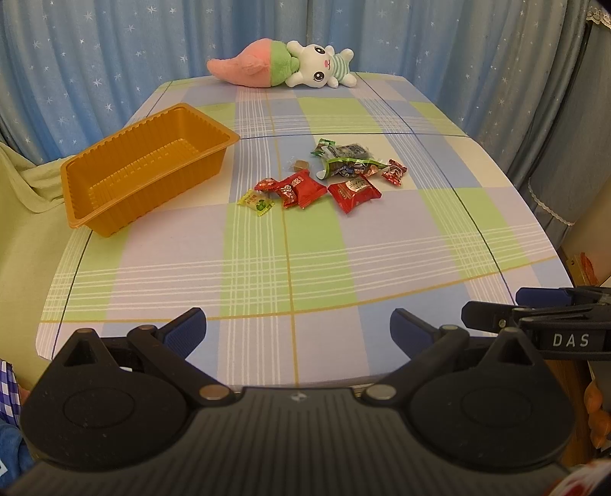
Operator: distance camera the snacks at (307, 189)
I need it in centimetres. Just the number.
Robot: 38.7
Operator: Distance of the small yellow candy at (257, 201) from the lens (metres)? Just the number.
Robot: 0.383
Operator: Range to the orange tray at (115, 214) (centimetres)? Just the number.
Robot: 32.8
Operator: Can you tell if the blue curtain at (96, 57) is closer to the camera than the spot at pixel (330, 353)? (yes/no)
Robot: no
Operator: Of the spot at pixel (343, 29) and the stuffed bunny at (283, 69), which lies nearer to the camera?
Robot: stuffed bunny at (283, 69)
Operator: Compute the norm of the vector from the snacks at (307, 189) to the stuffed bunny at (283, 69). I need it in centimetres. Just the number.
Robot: 41.5
